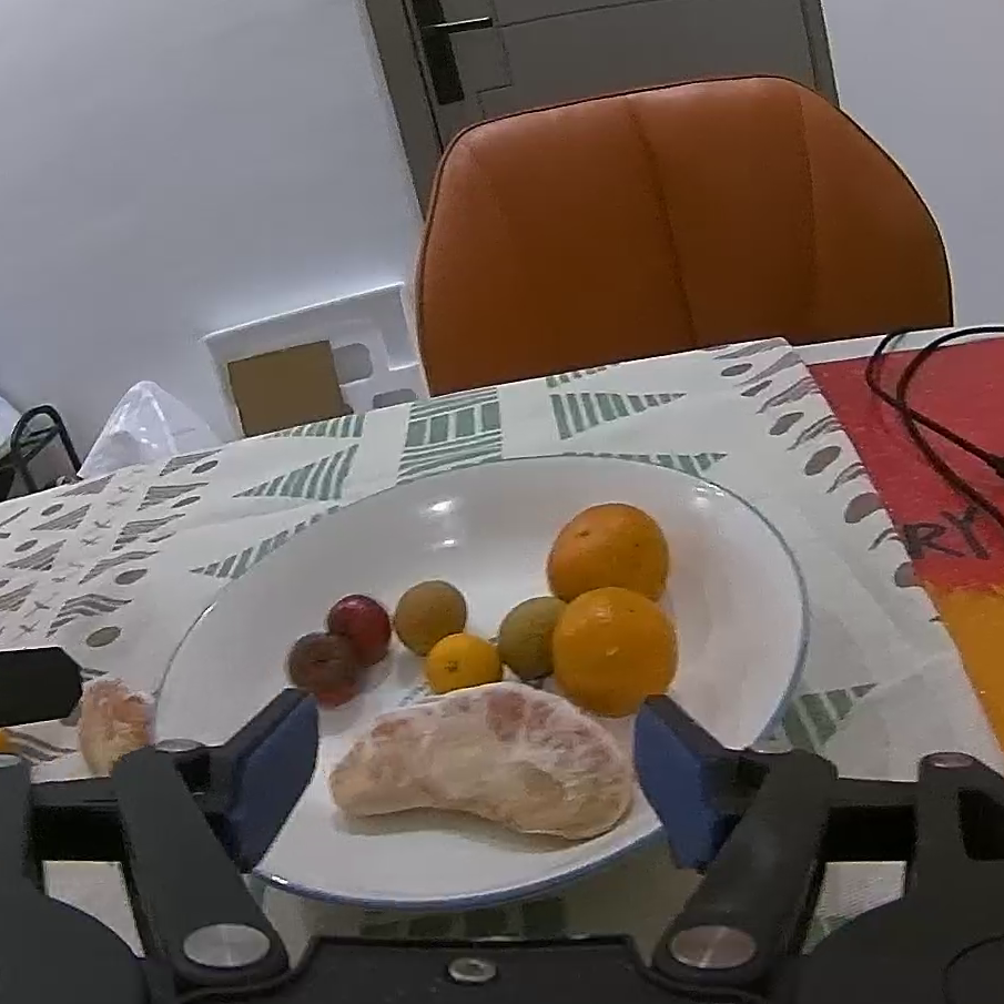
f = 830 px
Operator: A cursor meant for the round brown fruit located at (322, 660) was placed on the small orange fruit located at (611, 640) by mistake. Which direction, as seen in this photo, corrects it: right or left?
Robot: Left.
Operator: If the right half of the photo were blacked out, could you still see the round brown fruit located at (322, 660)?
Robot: Yes.
